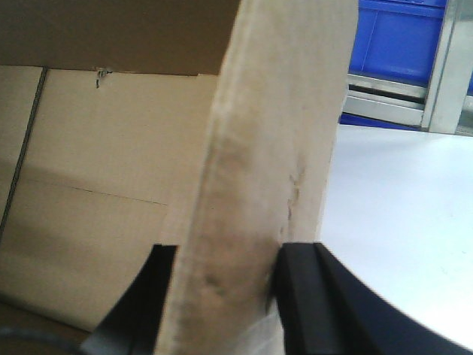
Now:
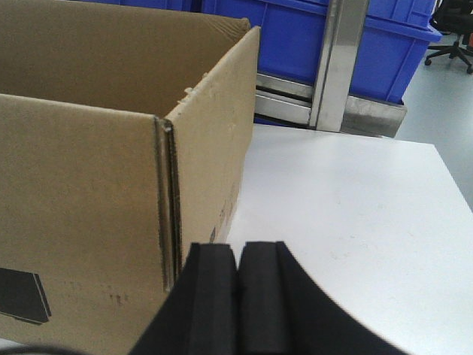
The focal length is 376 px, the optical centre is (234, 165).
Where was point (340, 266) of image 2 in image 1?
[452, 282]
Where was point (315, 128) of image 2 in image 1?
[428, 129]
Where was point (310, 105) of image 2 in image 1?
[422, 107]
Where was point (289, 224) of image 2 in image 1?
[400, 237]
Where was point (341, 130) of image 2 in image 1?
[457, 130]
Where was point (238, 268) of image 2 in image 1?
on the gripper
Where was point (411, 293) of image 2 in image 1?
out of view
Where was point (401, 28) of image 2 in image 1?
out of view
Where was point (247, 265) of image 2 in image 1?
on the gripper
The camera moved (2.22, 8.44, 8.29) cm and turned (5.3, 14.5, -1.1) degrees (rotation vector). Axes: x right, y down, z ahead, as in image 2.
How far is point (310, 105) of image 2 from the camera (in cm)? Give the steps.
In image 1: (422, 107)
Lens distortion: small
With the camera's turn undone = (422, 107) rotated by (-5.3, -14.5, 1.1) degrees = (314, 148)
Parallax in y = 148 - 105 = 43 px
Pixels from centre = 148 - 165 = -17 px
Depth = (focal length × move down - pixels from centre × move ahead) / parallax = (376 × 8.44 - (-17) × 8.29) / 43 = (3173.44 - (-140.93)) / 43 = 3314.37 / 43 = 77.1 cm
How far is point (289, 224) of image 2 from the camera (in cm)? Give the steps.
In image 1: (400, 237)
Lens distortion: small
With the camera's turn undone = (400, 237) rotated by (-5.3, -14.5, 1.1) degrees = (296, 269)
Parallax in y = 269 - 224 = 45 px
Pixels from centre = 269 - 165 = 104 px
Depth = (focal length × move down - pixels from centre × move ahead) / parallax = (376 × 8.44 - 104 × 8.29) / 45 = (3173.44 - 862.16) / 45 = 2311.28 / 45 = 51.4 cm
